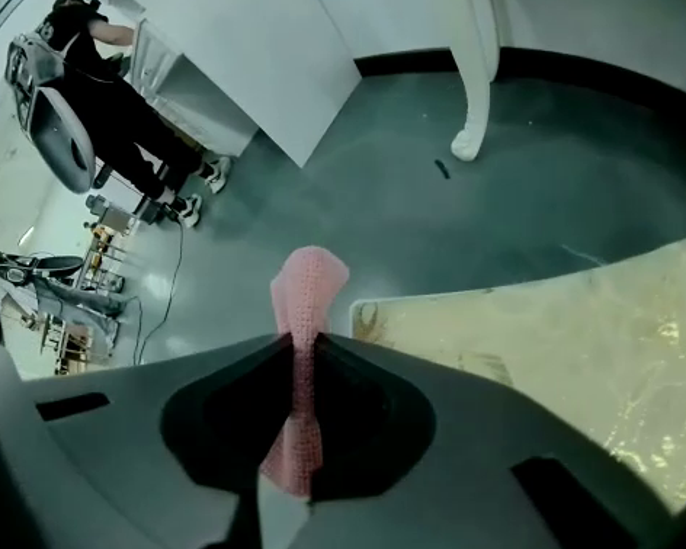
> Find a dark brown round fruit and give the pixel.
I'd need a view that shows the dark brown round fruit, and this one doesn't.
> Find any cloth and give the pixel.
(x=310, y=288)
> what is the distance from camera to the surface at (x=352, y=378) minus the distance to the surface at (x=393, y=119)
-57.8 cm
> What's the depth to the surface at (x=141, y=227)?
186.3 cm
